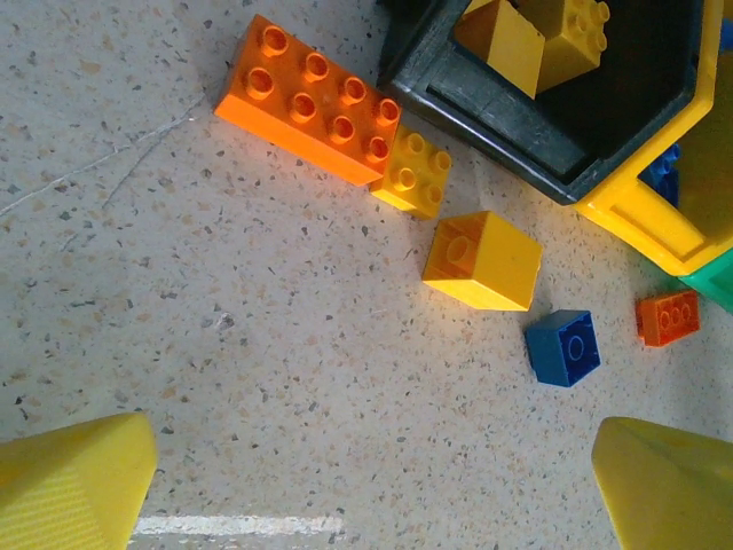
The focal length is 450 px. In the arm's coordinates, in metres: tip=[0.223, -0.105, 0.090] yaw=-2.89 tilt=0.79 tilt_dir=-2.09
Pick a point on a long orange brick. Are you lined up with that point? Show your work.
Long orange brick: pixel (306, 101)
Going straight down, the gripper lands at: (245, 380)
Gap right in the image ≈ 0.013 m
Gap up in the image ≈ 0.097 m
Image right, in the arm's axes = (cos(yaw), sin(yaw)) = (cos(-2.89), sin(-2.89)) = (-0.969, -0.249)
Image up, in the arm's axes = (-sin(yaw), cos(yaw)) = (0.249, -0.969)
Move = gap right × image right + gap up × image up = 0.013 × (-0.969, -0.249) + 0.097 × (0.249, -0.969) = (0.012, -0.097) m
Goal = tip + move = (0.223, -0.105) + (0.012, -0.097) = (0.235, -0.202) m
Length of the move = √(0.012² + (-0.097)²) = 0.098 m
Lined up (within 0.02 m)? 0.098 ≥ 0.02, so no
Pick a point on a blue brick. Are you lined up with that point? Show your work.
Blue brick: pixel (562, 346)
Going straight down, the gripper lands at: (245, 380)
Gap right in the image ≈ 0.160 m
Gap up in the image ≈ 0.005 m
Image right, in the arm's axes = (cos(yaw), sin(yaw)) = (cos(-2.89), sin(-2.89)) = (-0.969, -0.249)
Image up, in the arm's axes = (-sin(yaw), cos(yaw)) = (0.249, -0.969)
Move = gap right × image right + gap up × image up = 0.160 × (-0.969, -0.249) + 0.005 × (0.249, -0.969) = (-0.154, -0.045) m
Goal = tip + move = (0.223, -0.105) + (-0.154, -0.045) = (0.069, -0.150) m
Length of the move = √((-0.154)² + (-0.045)²) = 0.160 m
Lined up (within 0.02 m)? 0.160 ≥ 0.02, so no
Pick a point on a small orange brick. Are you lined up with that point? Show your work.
Small orange brick: pixel (667, 317)
Going straight down, the gripper lands at: (245, 380)
Gap right in the image ≈ 0.289 m
Gap up in the image ≈ 0.017 m
Image right, in the arm's axes = (cos(yaw), sin(yaw)) = (cos(-2.89), sin(-2.89)) = (-0.969, -0.249)
Image up, in the arm's axes = (-sin(yaw), cos(yaw)) = (0.249, -0.969)
Move = gap right × image right + gap up × image up = 0.289 × (-0.969, -0.249) + 0.017 × (0.249, -0.969) = (-0.276, -0.088) m
Goal = tip + move = (0.223, -0.105) + (-0.276, -0.088) = (-0.053, -0.193) m
Length of the move = √((-0.276)² + (-0.088)²) = 0.290 m
Lined up (within 0.02 m)? 0.290 ≥ 0.02, so no
